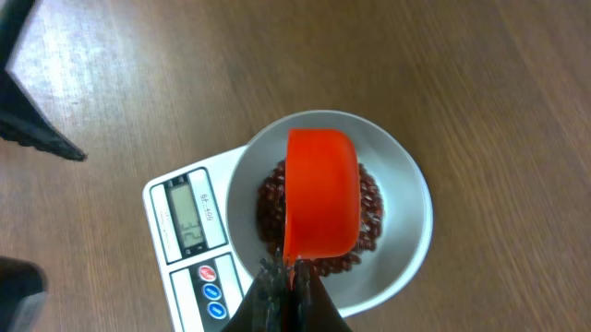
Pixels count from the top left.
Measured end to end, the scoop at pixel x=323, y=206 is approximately 4.9 centimeters.
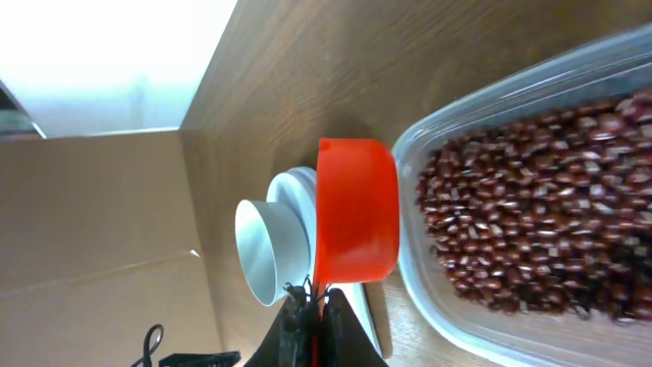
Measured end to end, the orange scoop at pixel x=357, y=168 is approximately 4.7 centimeters.
